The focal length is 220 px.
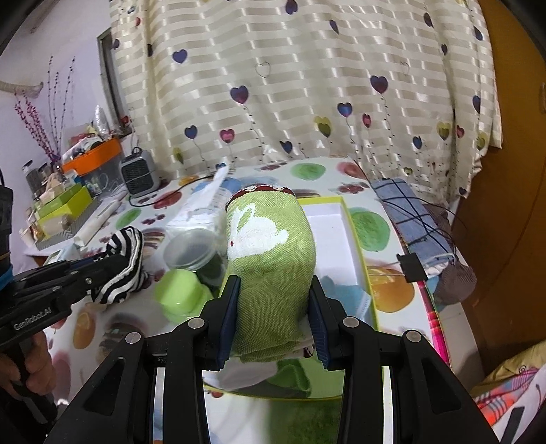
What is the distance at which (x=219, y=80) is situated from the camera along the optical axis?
564 mm

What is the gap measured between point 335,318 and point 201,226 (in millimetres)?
232

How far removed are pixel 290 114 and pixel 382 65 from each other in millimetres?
359

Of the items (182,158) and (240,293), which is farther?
(182,158)

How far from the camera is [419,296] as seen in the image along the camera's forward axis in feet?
0.646

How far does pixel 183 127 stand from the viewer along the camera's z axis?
622 millimetres

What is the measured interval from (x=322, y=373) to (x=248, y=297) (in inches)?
3.43

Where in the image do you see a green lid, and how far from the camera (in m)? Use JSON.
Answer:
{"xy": [179, 294], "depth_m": 0.186}

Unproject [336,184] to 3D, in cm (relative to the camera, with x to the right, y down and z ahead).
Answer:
(13.2, -7.8, 42.8)

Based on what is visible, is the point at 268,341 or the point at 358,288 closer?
the point at 268,341

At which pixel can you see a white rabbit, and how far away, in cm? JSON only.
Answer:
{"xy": [268, 245], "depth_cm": 12.1}

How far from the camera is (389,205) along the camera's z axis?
607 millimetres

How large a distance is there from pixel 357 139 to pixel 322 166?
224 millimetres

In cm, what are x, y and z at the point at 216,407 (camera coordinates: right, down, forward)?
(-5.2, 17.1, 13.9)

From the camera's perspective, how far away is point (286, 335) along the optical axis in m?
0.093

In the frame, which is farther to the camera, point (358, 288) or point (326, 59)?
point (326, 59)

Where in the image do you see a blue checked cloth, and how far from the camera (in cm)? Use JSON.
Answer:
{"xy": [410, 217], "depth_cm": 56.1}

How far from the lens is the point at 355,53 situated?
0.478 m

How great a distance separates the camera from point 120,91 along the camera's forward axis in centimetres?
64.2

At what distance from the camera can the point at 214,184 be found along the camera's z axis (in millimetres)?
318

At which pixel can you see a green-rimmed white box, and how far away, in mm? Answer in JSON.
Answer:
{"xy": [328, 217], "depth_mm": 343}
